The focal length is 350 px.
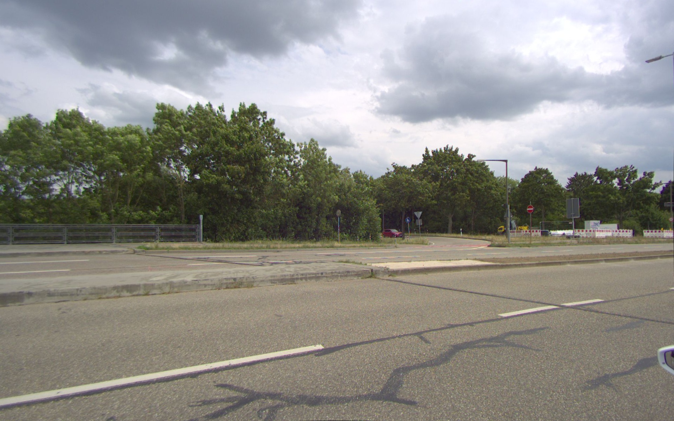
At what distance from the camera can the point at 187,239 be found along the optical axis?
2171 cm

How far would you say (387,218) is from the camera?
3114 inches

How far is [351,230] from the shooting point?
33.8 meters

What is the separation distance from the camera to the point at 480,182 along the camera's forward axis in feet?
183

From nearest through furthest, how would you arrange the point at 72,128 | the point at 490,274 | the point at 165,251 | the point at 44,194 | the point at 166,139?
the point at 490,274
the point at 165,251
the point at 72,128
the point at 44,194
the point at 166,139

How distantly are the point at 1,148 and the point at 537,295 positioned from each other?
29160 millimetres

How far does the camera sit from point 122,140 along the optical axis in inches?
735

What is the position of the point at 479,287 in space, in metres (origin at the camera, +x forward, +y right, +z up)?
(7.24, 2.94, -1.50)

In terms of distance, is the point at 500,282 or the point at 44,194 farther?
the point at 44,194

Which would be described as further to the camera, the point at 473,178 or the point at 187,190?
the point at 473,178

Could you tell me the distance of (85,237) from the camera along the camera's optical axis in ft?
68.8

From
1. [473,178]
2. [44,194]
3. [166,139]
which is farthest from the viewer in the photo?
[473,178]

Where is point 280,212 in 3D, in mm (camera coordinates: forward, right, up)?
(26680, -4561, 82)

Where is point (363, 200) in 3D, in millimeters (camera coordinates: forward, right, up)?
(35097, 2396, 1186)

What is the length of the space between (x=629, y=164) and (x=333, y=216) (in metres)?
55.8

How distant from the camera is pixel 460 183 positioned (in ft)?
199

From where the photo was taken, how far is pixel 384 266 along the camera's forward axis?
8767 mm

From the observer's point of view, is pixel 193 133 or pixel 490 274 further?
pixel 193 133

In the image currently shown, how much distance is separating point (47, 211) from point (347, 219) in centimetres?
2245

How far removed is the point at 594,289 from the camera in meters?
7.42

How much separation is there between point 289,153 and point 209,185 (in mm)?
8714

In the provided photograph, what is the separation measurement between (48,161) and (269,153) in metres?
13.2

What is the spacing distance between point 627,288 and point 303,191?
22217 millimetres
